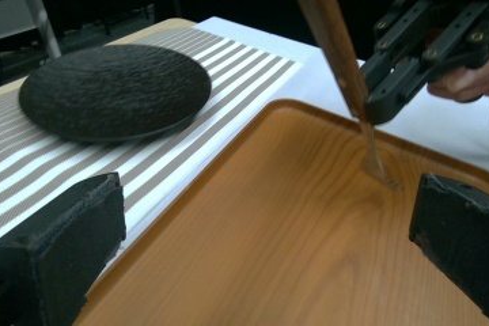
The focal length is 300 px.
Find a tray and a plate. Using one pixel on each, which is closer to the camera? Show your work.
Tray: pixel (279, 224), depth: about 24.5 cm
Plate: pixel (116, 88), depth: about 36.2 cm
Compare the depths: 24.5 < 36.2
Answer: tray
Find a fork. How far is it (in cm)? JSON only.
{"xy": [342, 61], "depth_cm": 15.7}
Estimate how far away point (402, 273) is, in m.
0.223
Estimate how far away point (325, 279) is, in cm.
21.5
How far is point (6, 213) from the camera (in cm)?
23.4
